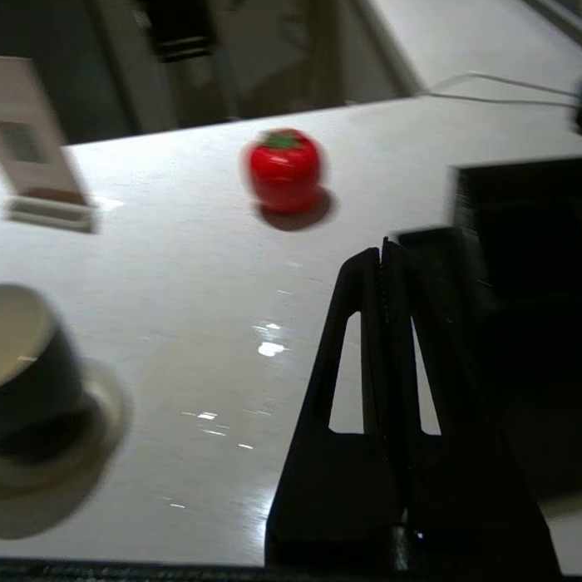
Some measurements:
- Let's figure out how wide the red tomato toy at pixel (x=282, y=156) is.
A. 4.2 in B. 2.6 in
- B
